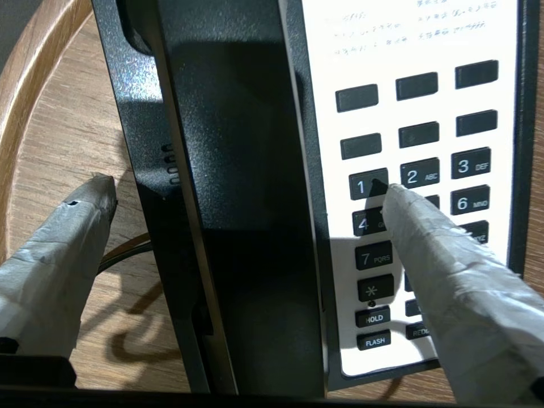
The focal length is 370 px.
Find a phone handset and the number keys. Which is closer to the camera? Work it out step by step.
Phone handset: pixel (243, 170), depth ≈ 10.3 cm
Number keys: pixel (418, 175), depth ≈ 13.8 cm
Comparison: 10.3 < 13.8
Answer: phone handset
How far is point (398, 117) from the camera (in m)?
0.131
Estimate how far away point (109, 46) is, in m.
0.117
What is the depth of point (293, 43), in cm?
12.2
